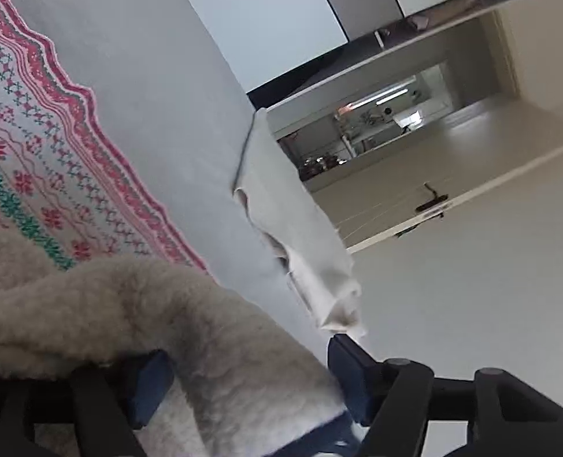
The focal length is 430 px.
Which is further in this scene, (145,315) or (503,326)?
(503,326)

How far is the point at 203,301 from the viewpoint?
12.4 centimetres

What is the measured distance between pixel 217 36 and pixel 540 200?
1.703 metres

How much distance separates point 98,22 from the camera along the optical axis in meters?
0.413

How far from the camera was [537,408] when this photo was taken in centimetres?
7.6

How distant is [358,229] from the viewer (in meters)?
2.215

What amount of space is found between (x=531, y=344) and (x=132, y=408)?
5.620 ft

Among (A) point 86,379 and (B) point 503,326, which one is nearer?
(A) point 86,379

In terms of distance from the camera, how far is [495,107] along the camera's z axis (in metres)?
2.511

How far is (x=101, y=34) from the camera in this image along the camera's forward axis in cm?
40.7

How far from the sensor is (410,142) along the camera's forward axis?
265.3cm

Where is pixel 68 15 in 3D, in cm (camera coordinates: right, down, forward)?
(-20.5, -21.4, 34.8)

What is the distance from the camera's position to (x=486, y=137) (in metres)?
2.292

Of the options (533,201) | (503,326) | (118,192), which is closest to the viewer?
(118,192)

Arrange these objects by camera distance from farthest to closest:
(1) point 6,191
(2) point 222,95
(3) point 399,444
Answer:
(2) point 222,95
(1) point 6,191
(3) point 399,444

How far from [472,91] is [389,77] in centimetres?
81.4

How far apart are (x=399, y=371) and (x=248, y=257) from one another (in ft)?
1.455

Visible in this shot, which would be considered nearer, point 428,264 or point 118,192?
point 118,192

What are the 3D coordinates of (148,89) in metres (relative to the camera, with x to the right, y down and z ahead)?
(-0.155, -0.165, 0.472)

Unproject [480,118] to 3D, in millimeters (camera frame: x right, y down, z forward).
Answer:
(1284, -710, 2485)

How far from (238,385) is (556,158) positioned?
7.951ft

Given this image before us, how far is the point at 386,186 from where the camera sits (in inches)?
94.37

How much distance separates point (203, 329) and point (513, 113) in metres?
2.792
